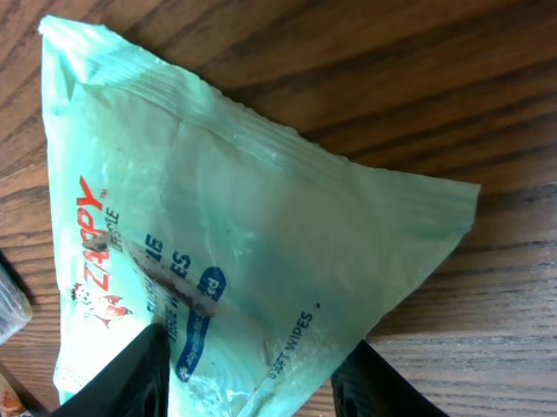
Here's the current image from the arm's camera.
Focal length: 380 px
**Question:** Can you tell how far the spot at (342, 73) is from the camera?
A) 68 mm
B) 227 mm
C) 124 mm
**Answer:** A

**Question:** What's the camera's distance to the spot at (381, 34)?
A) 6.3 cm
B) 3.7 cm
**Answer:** A

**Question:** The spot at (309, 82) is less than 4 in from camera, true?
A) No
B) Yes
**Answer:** B

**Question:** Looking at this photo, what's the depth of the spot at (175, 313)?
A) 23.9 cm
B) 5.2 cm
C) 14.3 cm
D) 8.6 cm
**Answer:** D

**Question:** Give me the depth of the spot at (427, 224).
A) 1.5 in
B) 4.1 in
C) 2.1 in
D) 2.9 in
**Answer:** D

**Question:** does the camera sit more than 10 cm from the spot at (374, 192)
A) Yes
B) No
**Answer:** B

